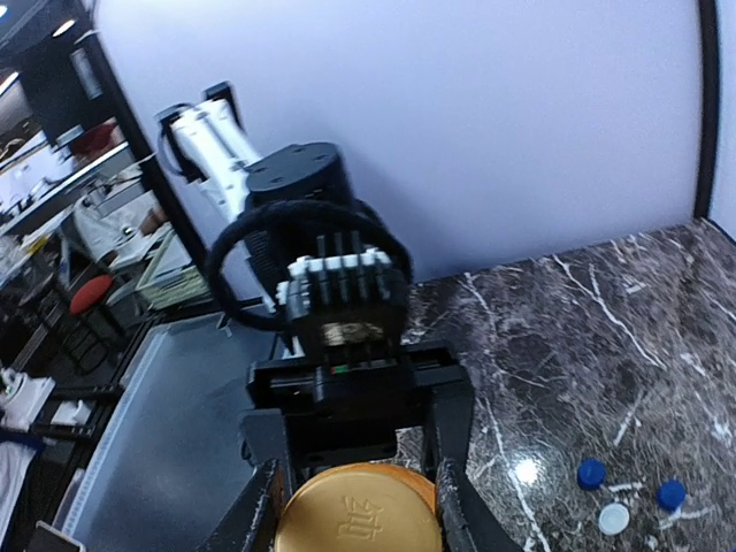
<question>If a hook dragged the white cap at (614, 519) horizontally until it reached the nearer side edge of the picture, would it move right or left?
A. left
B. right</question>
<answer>B.</answer>
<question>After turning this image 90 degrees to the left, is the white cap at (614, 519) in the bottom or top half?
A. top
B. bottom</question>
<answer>A.</answer>
